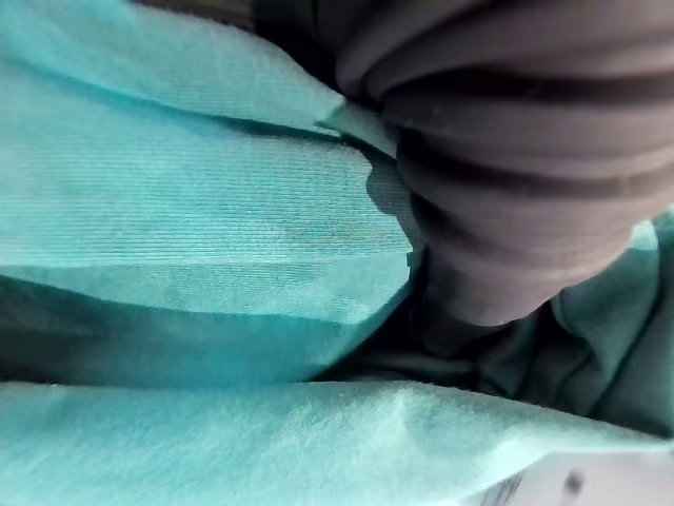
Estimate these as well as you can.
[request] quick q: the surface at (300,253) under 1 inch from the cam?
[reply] no
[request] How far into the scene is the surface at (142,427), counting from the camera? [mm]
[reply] Close to 66 millimeters.
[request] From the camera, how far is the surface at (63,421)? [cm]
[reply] About 6.4 centimeters.
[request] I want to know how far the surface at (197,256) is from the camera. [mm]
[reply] About 67 millimeters.
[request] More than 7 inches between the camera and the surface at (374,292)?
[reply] no
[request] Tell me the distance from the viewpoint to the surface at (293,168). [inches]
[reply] Looks like 2.6 inches.
